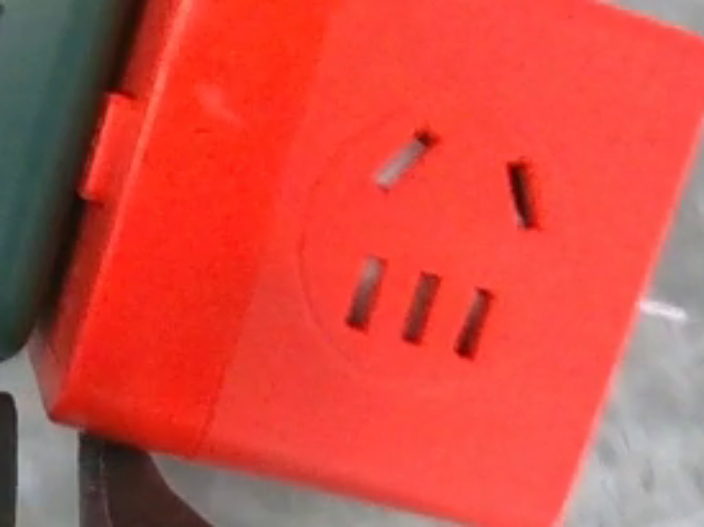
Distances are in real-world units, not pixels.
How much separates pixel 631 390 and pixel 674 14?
6.0 cm

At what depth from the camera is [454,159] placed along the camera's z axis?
0.396ft

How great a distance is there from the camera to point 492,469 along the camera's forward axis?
0.129m

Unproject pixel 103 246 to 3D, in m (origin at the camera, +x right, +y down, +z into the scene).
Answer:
(-0.025, -0.002, 0.112)

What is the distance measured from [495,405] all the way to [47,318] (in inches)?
2.00

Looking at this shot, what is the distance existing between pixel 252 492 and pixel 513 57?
0.093m

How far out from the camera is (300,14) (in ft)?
0.371

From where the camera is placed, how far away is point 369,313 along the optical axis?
0.397ft

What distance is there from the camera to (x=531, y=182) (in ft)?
0.407

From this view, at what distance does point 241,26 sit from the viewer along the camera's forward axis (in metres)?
0.111

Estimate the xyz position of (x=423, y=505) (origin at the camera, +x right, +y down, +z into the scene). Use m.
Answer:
(0.007, 0.027, 0.128)

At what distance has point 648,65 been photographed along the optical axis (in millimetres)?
125

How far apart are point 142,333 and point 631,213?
5.4 centimetres

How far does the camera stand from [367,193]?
119mm

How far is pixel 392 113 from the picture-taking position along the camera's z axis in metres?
0.118

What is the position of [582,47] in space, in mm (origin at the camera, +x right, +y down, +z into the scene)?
(23, -22, 123)

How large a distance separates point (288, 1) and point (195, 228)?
0.024 metres
